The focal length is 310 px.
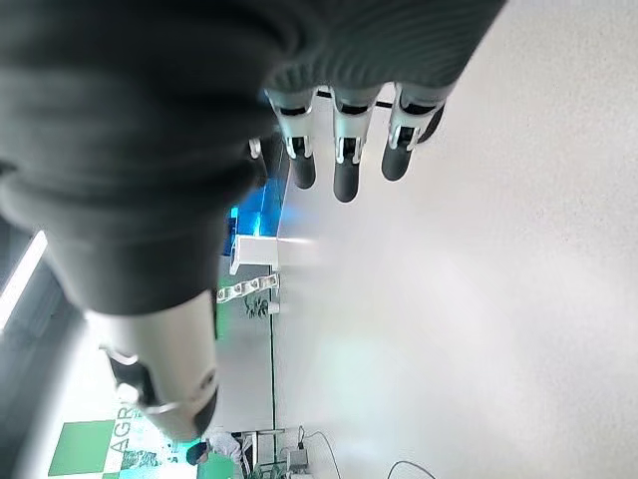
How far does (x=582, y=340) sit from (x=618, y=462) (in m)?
0.201

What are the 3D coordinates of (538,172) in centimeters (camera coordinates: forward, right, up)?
(68.0, 50.5, 17.9)

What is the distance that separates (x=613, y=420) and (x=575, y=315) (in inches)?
7.12

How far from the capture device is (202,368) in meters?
0.071

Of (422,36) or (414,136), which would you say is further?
(414,136)

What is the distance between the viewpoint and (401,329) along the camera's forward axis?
121.6cm

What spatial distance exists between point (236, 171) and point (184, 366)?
1.67 inches

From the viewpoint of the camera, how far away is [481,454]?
31.72 inches

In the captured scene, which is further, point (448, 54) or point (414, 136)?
point (414, 136)

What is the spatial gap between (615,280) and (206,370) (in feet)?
2.371

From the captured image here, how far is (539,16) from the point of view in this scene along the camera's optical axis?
679mm

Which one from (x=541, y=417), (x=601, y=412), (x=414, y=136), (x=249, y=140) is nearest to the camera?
(x=249, y=140)

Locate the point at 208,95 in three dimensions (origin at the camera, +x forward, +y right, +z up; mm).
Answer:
(52, -16, 26)

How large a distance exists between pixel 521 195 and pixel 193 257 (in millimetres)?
848

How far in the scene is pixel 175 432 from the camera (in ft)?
0.247

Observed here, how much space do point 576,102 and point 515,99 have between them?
0.152 m

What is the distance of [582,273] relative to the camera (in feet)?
1.932

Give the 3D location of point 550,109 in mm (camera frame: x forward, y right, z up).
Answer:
(655, 513, 304)

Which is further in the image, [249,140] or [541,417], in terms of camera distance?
[541,417]

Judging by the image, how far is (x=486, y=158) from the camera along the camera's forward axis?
82.4 cm

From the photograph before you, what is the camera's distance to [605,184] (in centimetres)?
55.6

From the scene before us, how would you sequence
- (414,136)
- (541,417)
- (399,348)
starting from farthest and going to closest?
(399,348), (541,417), (414,136)

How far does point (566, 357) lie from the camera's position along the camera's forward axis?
1.999 ft
